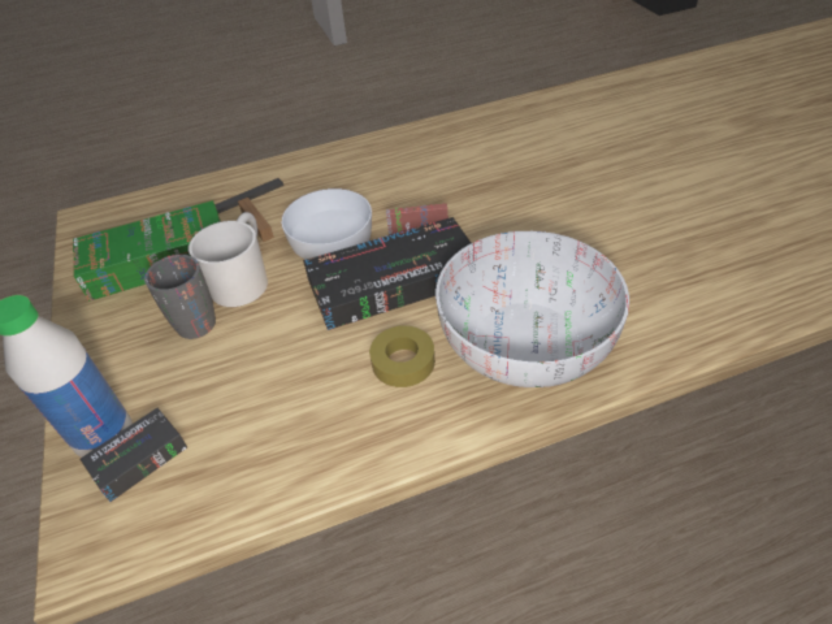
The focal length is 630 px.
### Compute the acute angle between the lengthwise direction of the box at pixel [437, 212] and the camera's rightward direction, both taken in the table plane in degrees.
5

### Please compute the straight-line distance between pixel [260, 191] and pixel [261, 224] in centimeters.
8.9

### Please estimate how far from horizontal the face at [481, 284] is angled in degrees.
55

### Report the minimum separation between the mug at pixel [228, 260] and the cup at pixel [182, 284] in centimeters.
0.5

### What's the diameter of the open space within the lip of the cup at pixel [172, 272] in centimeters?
4.8

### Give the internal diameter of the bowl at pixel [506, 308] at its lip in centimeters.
16.7

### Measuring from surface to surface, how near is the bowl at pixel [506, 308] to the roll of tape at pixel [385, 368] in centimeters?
1.9

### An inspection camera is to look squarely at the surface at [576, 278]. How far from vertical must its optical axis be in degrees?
63

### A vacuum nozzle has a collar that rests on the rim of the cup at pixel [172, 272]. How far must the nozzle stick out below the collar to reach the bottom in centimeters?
7.2

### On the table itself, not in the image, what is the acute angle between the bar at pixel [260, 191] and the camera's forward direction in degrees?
59

